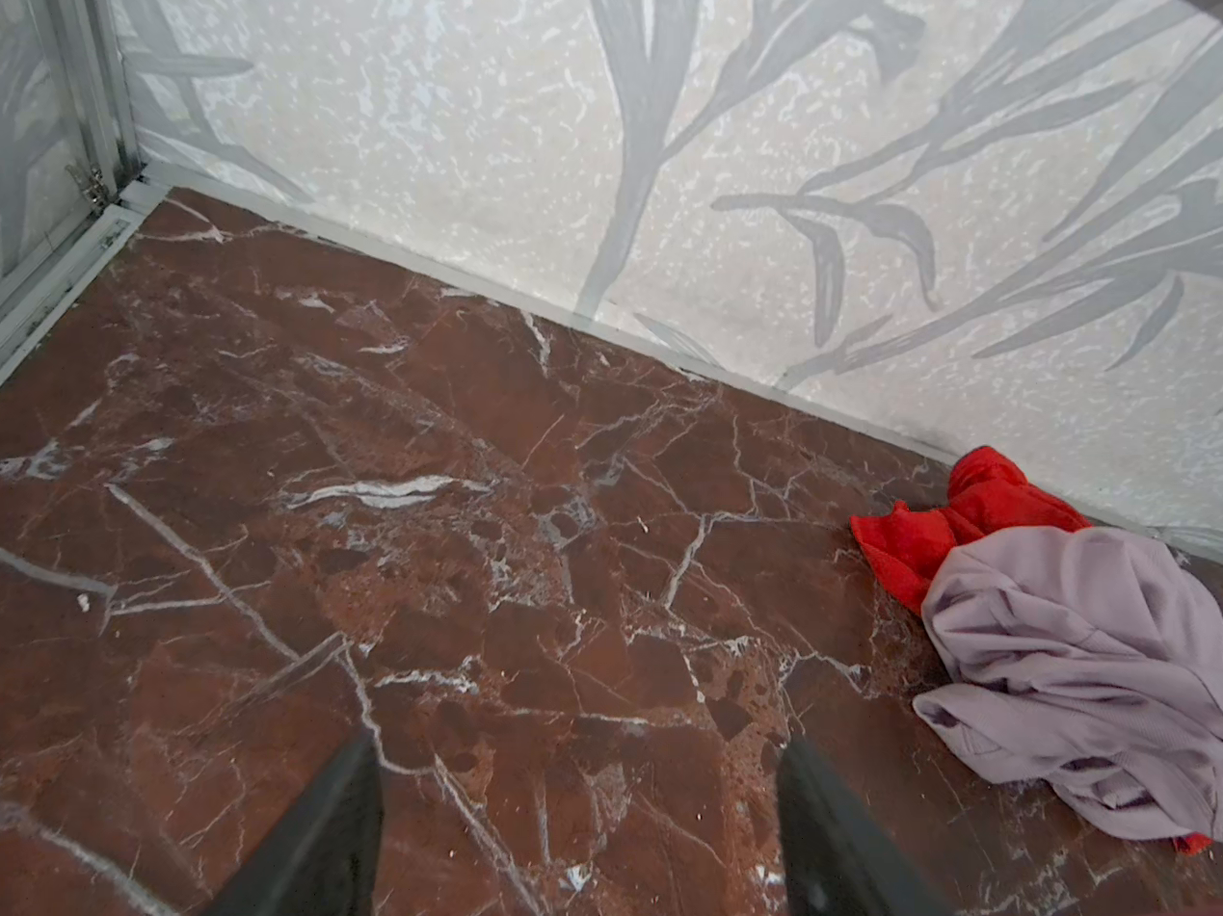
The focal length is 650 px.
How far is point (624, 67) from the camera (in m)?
0.437
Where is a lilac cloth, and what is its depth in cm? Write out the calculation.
Position in the image: (1086, 665)
Endpoints: (1086, 818), (1114, 529)
Size in pixels = √((1114 − 1086)² + (818 − 529)²) = 290 px
Actual size ≈ 18.6 cm
Distance = focal length × actual size ÷ size in pixels = 650 × 18.6 ÷ 290 = 41.7 cm
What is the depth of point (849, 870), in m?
0.069
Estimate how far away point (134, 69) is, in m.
0.470
